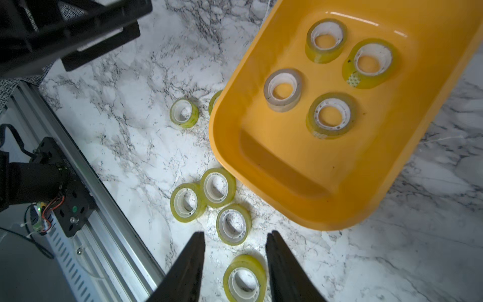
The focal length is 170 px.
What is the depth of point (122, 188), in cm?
28.5
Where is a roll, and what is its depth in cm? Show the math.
Location: (327, 26)
Edges: (306, 38), (344, 43)
Span in the image = √((344 - 306)² + (43 - 38)²) = 38 px
True span ≈ 4.4 cm
Depth = focal length · true span / span in the image = 170 · 4.4 / 38 = 19.7 cm
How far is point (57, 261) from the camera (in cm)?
29.6
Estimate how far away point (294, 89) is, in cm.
20.9
